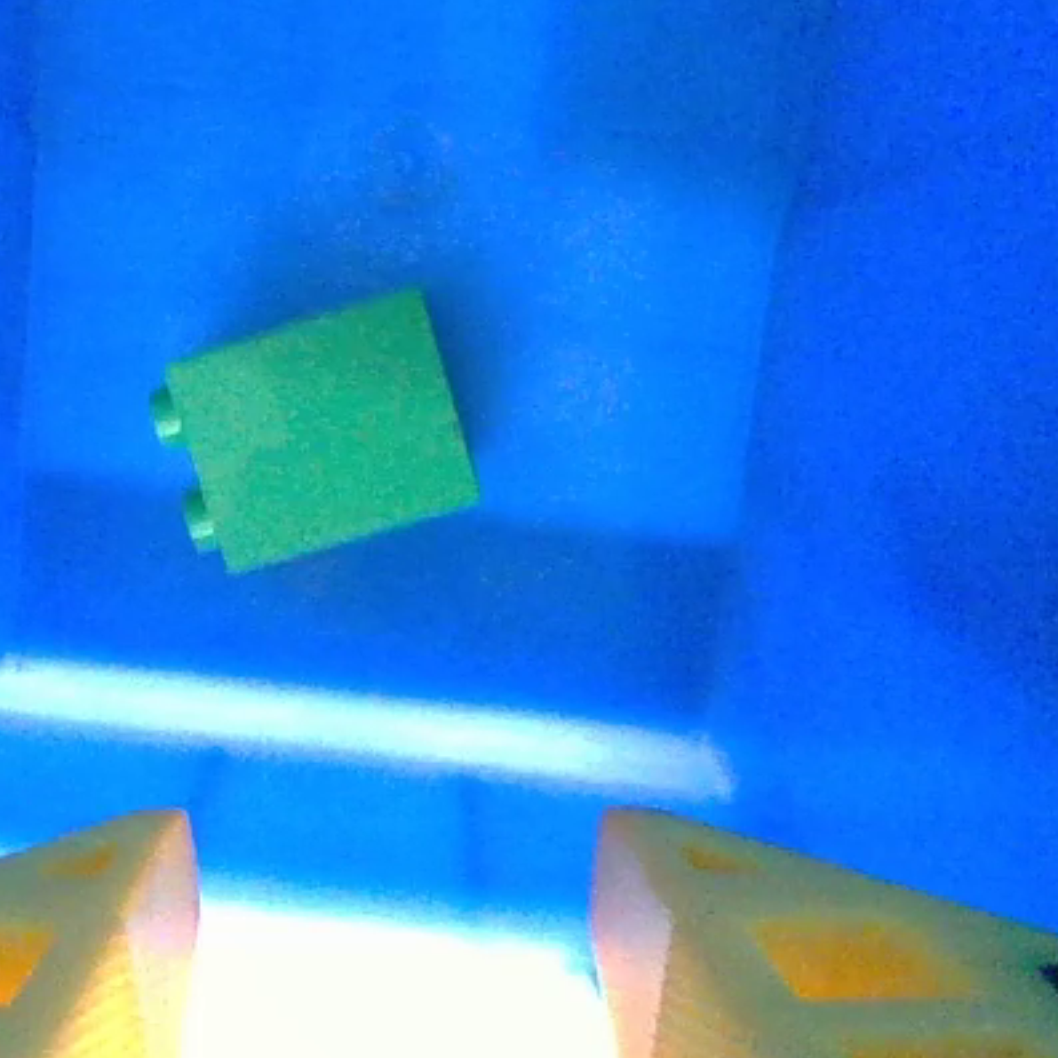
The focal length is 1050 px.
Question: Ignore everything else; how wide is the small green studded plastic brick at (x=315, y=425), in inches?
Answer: 1.5 inches

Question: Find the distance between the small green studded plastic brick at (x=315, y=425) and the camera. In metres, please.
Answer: 0.151 metres

